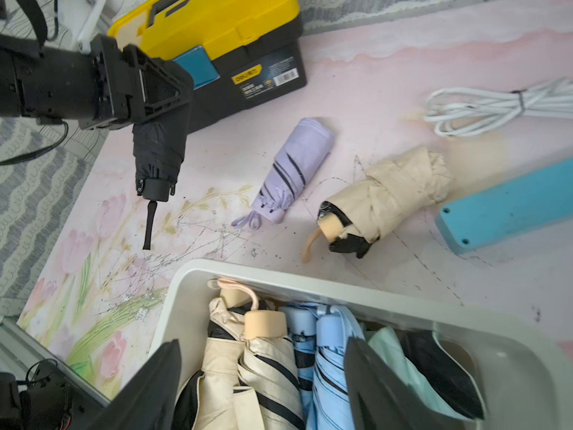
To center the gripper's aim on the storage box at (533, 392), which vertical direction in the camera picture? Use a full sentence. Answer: From the wrist cam's viewpoint, getting the tool on the storage box at (533, 392) means going down.
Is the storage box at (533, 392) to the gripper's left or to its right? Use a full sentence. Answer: Compared with the jaws, the storage box at (533, 392) is off to the right.
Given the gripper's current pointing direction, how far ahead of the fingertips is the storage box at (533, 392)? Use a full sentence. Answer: The approach depth from the fingertips to the storage box at (533, 392) is about 0.028 metres.
